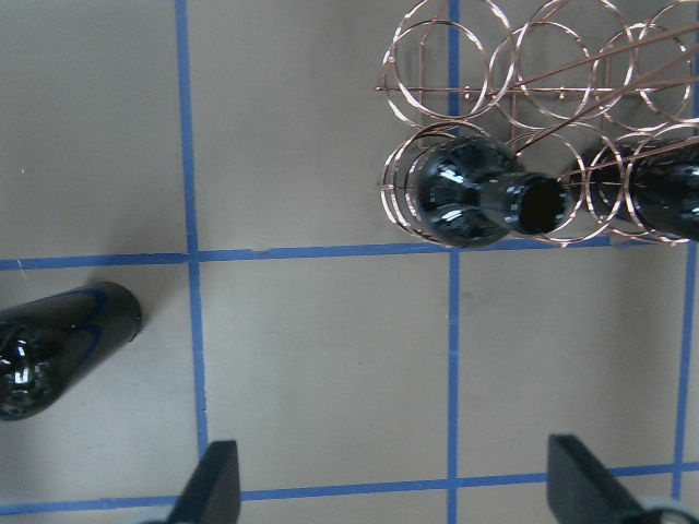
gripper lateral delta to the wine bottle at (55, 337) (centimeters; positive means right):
-20.3
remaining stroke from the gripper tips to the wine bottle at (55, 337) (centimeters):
16.4
